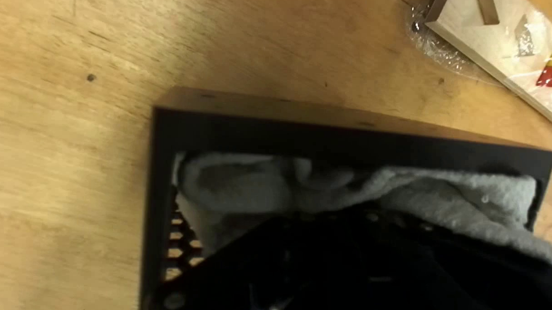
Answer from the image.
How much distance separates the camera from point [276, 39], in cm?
22.0 centimetres
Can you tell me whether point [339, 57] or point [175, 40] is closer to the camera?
point [175, 40]
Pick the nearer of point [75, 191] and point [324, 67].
point [75, 191]
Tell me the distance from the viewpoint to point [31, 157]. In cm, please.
19.1 centimetres
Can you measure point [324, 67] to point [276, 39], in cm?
3.9 centimetres
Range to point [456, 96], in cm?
27.5 centimetres
